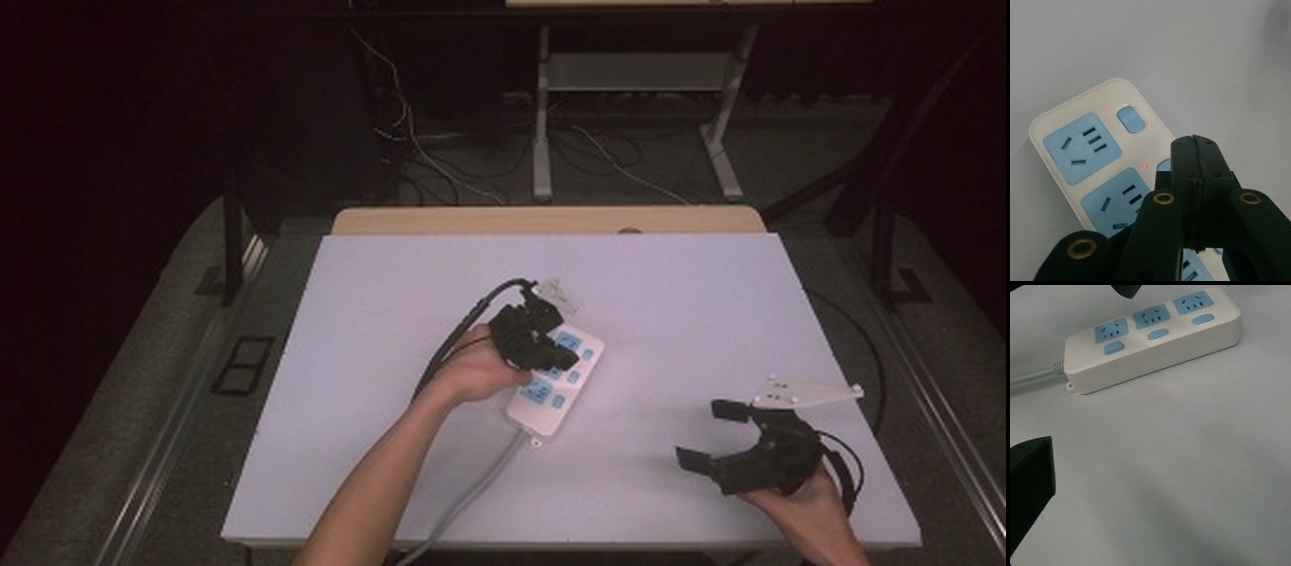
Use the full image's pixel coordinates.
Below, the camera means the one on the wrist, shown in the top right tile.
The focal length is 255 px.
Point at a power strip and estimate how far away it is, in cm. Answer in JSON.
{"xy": [1055, 125], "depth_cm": 14.9}
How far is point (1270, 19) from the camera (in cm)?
24.5
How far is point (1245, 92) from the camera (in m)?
0.21
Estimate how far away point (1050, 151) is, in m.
0.14
